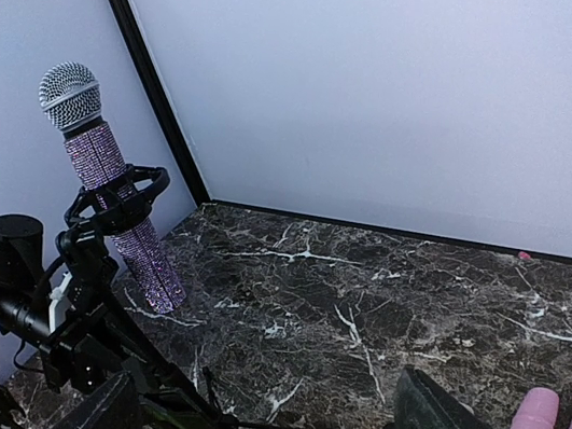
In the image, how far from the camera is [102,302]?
0.941 feet

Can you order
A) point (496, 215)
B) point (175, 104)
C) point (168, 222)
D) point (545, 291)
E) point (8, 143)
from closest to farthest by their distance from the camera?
point (545, 291), point (496, 215), point (8, 143), point (175, 104), point (168, 222)

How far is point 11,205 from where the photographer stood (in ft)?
1.848

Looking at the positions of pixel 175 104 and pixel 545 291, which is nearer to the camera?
pixel 545 291

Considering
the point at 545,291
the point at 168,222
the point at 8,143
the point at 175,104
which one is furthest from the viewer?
the point at 168,222

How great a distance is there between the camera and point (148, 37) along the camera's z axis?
0.697 meters

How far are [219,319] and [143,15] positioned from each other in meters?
0.625

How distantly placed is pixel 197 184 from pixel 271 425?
0.641 metres

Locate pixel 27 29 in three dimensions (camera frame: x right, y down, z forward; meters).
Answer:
(-0.493, -0.355, 0.524)

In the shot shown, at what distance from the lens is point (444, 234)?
22.81 inches

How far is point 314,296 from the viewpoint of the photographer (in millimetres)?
538

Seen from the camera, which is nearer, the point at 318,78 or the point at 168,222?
the point at 318,78

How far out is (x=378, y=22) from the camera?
43.6 cm

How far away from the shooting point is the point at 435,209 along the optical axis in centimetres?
56.2

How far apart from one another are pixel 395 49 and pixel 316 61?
0.131m

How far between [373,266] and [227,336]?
9.53 inches

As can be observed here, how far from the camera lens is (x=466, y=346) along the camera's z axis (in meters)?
0.393

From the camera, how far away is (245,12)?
53.7 cm

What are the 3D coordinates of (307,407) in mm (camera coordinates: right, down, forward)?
(27, 225, 391)

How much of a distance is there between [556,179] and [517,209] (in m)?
0.079

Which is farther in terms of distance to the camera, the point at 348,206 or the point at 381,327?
the point at 348,206

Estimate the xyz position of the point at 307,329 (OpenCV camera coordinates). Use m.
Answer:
(0.030, 0.157, 0.490)

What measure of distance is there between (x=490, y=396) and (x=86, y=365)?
0.411 m
